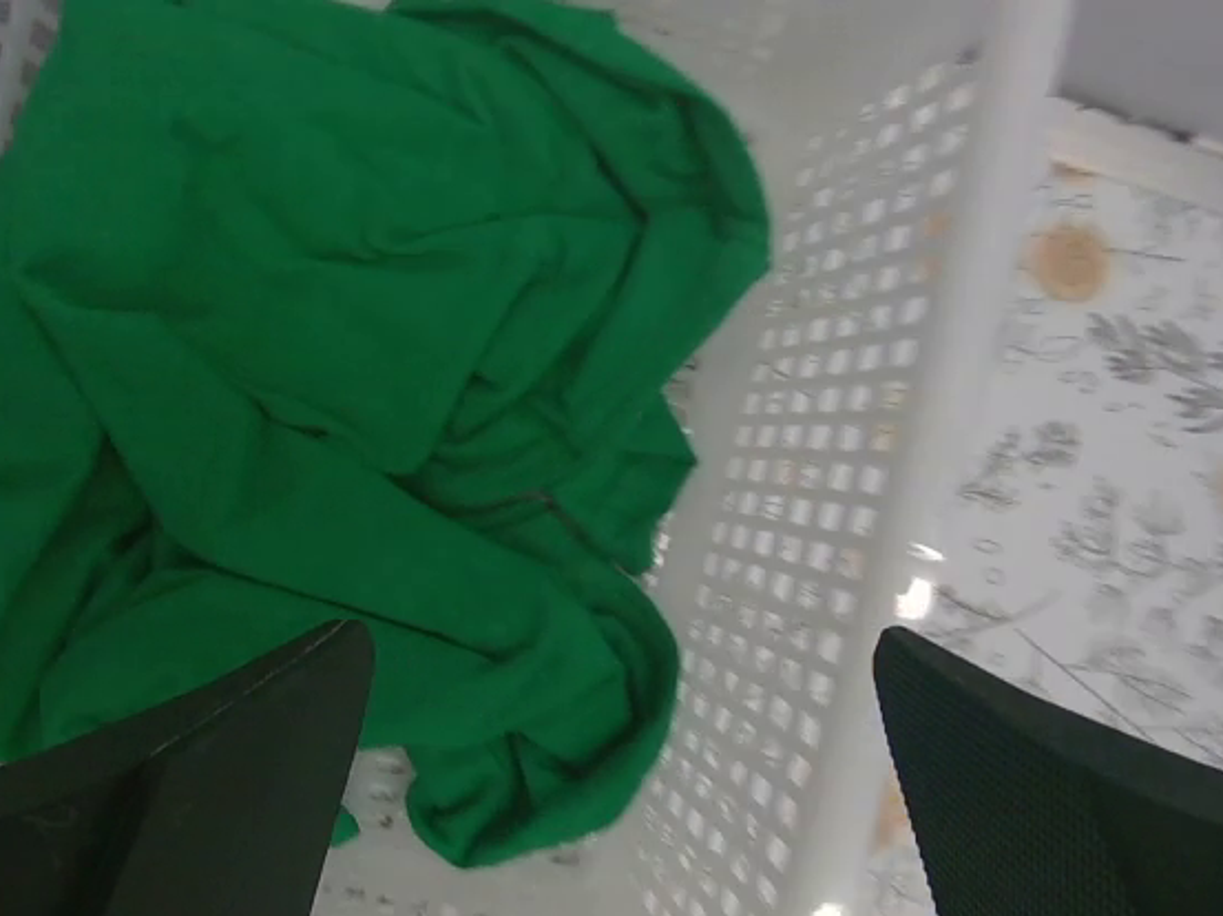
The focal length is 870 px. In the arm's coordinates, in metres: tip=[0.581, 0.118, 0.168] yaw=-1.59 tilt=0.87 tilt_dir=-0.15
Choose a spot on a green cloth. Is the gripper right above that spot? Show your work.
Green cloth: pixel (323, 299)
Where the gripper would land: (562, 595)
Offset right in the picture ≈ -0.068 m
Offset up in the picture ≈ 0.083 m
Picture right, in the arm's axes = (cos(yaw), sin(yaw)) = (cos(-1.59), sin(-1.59)) = (-0.019, -1.000)
Picture up, in the arm's axes = (-sin(yaw), cos(yaw)) = (1.000, -0.019)
Move = offset right × picture right + offset up × picture up = -0.068 × (-0.019, -1.000) + 0.083 × (1.000, -0.019) = (0.084, 0.066) m
Target = tip + move = (0.581, 0.118) + (0.084, 0.066) = (0.665, 0.184) m
Distance to move = √(0.084² + 0.066²) = 0.107 m
Lined up (within 0.02 m)? 0.107 ≥ 0.02, so no
